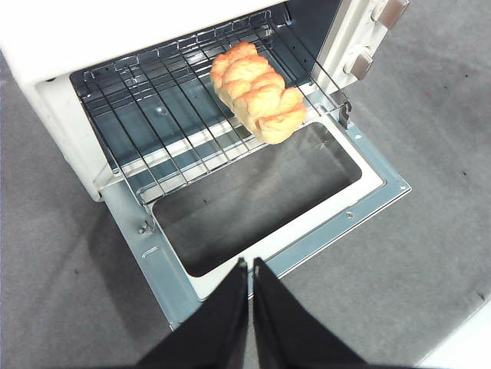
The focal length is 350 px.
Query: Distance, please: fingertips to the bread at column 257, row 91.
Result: 217 mm
